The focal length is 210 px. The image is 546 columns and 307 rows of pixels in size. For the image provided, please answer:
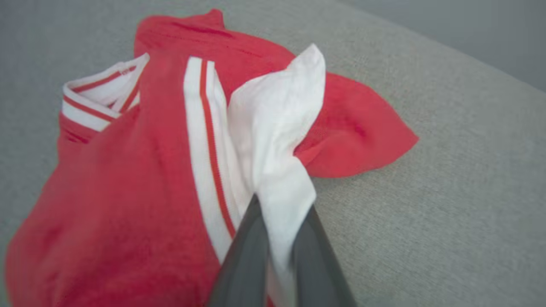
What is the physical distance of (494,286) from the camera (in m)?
0.135

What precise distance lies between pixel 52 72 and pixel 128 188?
0.583ft

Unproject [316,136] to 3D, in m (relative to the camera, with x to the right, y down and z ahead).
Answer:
(0.031, -0.011, 0.144)

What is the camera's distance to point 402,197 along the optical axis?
153 mm

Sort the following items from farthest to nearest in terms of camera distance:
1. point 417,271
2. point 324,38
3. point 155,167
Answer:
1. point 324,38
2. point 417,271
3. point 155,167

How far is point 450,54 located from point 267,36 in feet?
0.639

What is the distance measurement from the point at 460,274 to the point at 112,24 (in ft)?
1.223

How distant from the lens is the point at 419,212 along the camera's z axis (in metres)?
0.150

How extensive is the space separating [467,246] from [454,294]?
0.034 m

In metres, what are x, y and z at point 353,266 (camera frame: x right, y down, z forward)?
(0.054, 0.076, 0.138)

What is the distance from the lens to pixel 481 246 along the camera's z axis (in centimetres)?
14.3

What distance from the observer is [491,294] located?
13.3 centimetres

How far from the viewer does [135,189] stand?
11.6 cm

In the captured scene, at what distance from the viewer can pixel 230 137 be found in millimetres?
118

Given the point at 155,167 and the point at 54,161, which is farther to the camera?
the point at 54,161

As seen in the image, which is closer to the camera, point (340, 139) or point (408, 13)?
point (340, 139)

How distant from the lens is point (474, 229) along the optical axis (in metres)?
0.147

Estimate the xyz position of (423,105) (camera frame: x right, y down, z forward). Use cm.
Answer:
(13.4, -4.3, 18.3)

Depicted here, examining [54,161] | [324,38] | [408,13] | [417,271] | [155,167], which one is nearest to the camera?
[155,167]

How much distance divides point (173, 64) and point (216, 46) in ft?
0.183

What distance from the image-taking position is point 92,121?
0.423 feet

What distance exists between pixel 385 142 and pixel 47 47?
332 millimetres

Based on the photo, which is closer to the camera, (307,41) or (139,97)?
(139,97)
